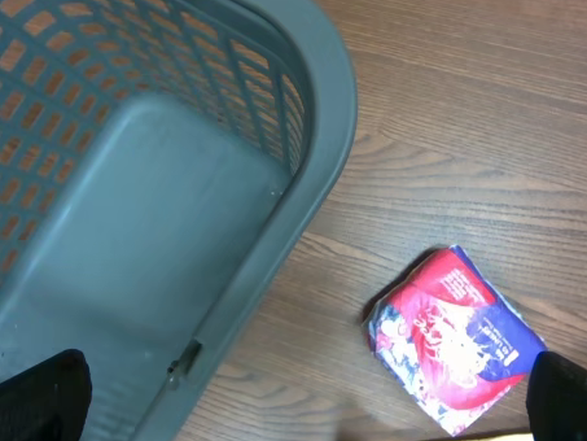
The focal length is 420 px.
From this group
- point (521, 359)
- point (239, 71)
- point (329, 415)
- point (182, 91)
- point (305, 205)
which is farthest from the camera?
point (329, 415)

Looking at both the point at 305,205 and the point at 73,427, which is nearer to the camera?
the point at 73,427

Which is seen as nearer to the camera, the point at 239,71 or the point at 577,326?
the point at 239,71

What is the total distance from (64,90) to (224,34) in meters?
0.233

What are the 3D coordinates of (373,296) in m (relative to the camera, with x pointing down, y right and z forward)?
(0.080, 0.085, 0.445)

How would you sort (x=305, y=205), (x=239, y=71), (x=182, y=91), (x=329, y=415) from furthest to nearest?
(x=329, y=415) > (x=182, y=91) > (x=239, y=71) > (x=305, y=205)

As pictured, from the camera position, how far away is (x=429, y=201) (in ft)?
1.470

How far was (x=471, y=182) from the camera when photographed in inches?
17.53

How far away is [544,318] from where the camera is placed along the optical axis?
42.4cm

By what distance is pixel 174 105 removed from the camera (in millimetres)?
459

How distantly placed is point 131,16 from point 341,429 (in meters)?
0.421

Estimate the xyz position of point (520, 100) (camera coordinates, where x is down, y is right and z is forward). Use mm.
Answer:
(-129, 245, 448)

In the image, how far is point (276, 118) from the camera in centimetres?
31.0

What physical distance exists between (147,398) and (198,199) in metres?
0.216

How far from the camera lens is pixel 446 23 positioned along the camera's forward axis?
466 mm

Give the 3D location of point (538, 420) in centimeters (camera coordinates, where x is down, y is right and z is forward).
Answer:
(4.3, 5.3, 8.9)

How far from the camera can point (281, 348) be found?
45.1 cm

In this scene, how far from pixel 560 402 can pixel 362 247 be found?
371 millimetres

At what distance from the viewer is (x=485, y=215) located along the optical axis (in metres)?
0.440

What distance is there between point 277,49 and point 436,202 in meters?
0.294

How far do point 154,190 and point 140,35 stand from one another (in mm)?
174

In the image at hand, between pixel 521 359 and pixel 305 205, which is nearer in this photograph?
pixel 305 205

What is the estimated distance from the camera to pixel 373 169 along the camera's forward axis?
458mm
